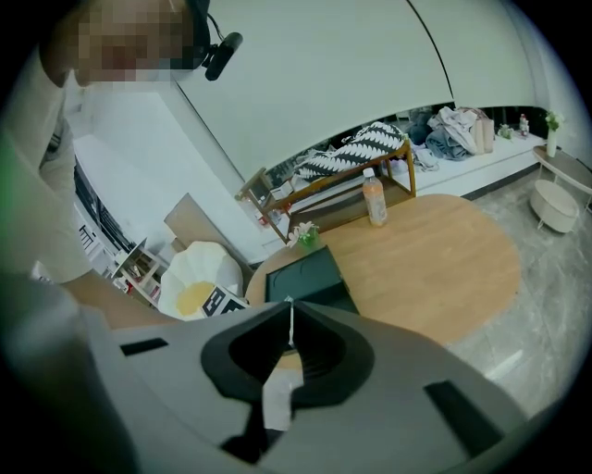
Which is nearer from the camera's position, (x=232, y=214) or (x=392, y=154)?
(x=392, y=154)

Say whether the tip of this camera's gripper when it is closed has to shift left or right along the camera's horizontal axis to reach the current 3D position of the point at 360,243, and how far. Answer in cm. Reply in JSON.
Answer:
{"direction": "right", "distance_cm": 24.6}

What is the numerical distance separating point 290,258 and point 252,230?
0.613m

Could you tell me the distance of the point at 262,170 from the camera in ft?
2.524

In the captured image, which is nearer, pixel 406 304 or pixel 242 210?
pixel 406 304

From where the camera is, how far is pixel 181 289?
1.094 meters

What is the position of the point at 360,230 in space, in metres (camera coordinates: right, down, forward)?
(0.262, -0.013, 0.526)

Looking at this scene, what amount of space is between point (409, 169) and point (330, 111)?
59.8 centimetres

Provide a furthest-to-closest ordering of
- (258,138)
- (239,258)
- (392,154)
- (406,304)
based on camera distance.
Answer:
1. (239,258)
2. (258,138)
3. (392,154)
4. (406,304)

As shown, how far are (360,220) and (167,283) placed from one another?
5.509 feet

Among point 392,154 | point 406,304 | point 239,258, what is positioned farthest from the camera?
point 239,258

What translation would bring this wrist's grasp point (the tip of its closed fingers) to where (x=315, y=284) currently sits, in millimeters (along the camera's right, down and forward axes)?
(66, 88, 269)

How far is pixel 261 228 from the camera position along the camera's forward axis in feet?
3.686

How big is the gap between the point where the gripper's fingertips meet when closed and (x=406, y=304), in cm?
34.5

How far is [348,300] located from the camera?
1.159 ft

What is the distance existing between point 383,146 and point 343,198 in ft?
1.389

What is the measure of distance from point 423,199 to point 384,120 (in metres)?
0.697

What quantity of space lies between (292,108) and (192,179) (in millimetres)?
847

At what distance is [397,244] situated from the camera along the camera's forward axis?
394 millimetres

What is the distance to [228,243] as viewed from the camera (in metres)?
1.242

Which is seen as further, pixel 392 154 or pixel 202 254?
pixel 202 254

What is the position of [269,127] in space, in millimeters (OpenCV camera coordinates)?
(-165, -711, 788)

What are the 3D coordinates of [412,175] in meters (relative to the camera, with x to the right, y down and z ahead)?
(0.487, -0.244, 0.453)

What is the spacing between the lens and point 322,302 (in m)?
0.375

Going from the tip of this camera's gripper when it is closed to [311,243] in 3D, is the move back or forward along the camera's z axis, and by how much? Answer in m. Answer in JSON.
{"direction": "forward", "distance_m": 0.372}

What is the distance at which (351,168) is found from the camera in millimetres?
432

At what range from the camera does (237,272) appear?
3.501ft
